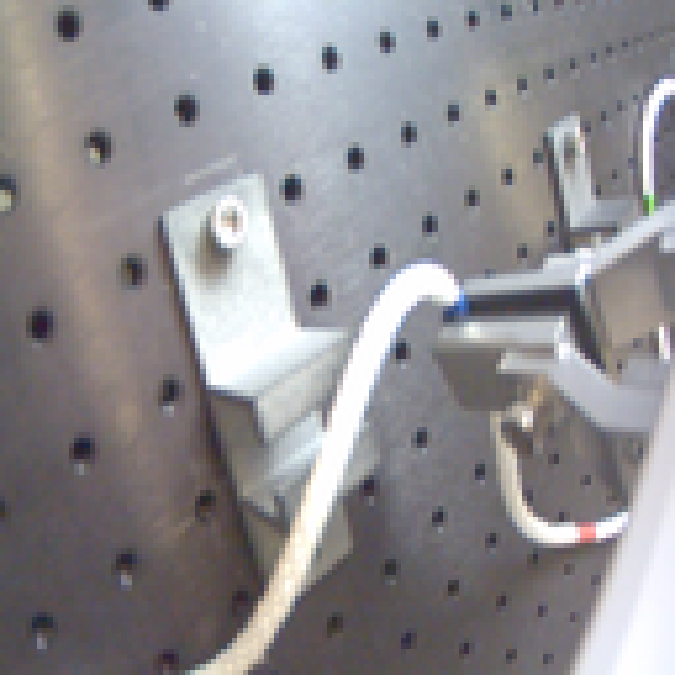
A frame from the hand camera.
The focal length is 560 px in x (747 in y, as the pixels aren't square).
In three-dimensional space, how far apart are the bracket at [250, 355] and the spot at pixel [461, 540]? 10.4 cm.
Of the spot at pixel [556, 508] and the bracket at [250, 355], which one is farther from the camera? The spot at pixel [556, 508].
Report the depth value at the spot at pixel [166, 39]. 12.8 cm.
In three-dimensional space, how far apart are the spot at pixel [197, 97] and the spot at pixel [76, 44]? 3.3 cm.
